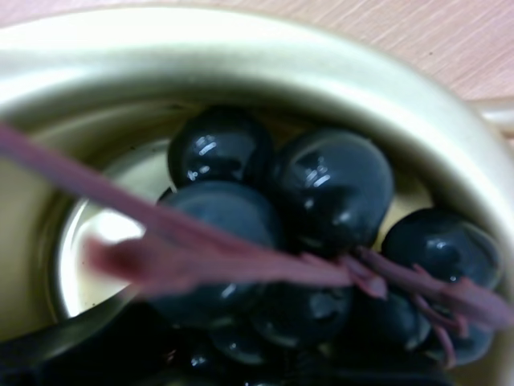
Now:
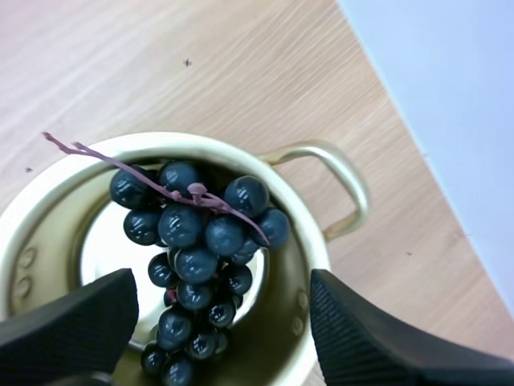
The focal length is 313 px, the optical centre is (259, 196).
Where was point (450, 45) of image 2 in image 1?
out of view
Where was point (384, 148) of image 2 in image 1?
out of view
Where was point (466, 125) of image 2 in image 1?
out of view
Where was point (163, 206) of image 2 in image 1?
moved
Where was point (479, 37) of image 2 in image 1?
out of view
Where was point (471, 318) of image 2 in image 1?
out of view
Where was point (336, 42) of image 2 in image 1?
out of view
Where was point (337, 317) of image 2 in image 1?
on the gripper
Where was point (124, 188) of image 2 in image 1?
moved
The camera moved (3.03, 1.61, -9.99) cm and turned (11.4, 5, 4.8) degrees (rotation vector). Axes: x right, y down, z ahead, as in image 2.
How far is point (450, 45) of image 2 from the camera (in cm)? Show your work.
Same point in image 1: out of view, so can't triangulate
Estimated depth ≈ 24.7 cm
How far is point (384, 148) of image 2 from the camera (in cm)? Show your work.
Same point in image 1: out of view, so can't triangulate
Estimated depth ≈ 24.3 cm
